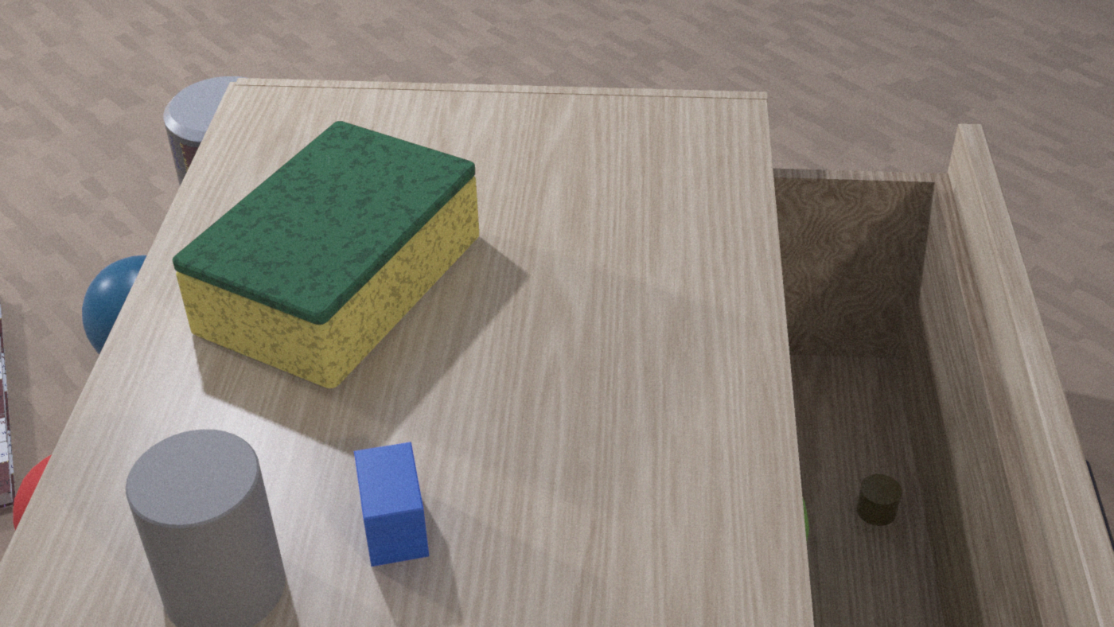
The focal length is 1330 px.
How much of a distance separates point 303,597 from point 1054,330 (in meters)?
0.521

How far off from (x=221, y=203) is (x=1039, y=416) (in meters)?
0.364

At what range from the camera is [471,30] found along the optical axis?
3.497ft

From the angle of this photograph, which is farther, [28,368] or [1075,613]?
[28,368]

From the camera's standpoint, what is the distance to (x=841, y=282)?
726 millimetres

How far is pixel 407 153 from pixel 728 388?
17.1 centimetres

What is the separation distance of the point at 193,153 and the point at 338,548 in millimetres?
361

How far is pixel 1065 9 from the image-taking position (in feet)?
3.541

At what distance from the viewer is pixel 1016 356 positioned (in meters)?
0.550

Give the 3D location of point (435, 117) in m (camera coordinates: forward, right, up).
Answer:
(0.660, -0.060, 0.097)

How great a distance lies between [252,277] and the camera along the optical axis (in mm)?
506

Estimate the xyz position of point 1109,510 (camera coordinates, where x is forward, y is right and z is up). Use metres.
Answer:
(0.686, 0.285, -0.101)

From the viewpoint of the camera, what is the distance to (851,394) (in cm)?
73.9

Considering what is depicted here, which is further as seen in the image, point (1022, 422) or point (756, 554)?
point (1022, 422)

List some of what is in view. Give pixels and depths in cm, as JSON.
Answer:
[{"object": "cylinder", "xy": [207, 529], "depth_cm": 39.7}, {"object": "sponge", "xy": [329, 251], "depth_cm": 51.7}]

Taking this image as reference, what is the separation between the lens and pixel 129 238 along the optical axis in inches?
34.17

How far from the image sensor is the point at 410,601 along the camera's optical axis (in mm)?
441

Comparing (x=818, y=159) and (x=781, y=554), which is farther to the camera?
(x=818, y=159)
